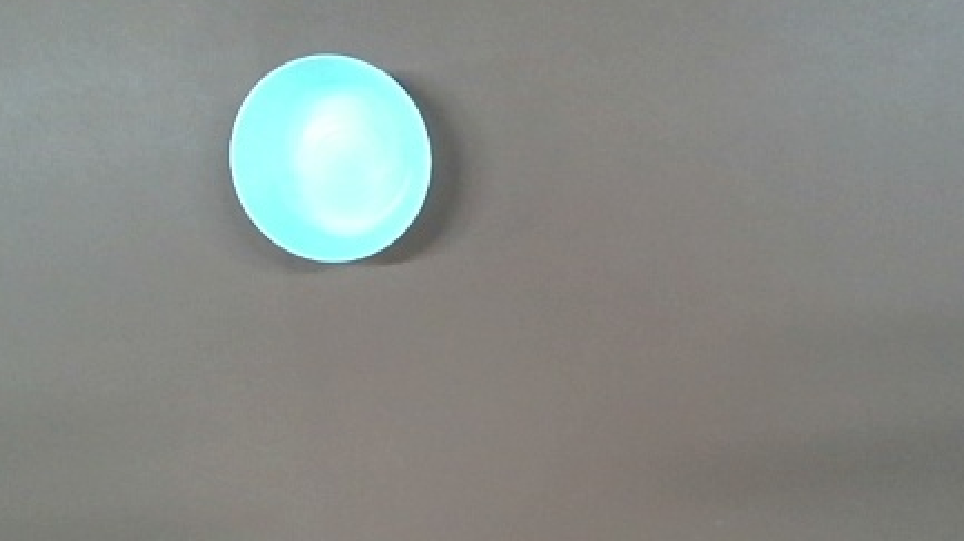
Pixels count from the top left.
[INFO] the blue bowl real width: 120 millimetres
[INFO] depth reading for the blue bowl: 542 millimetres
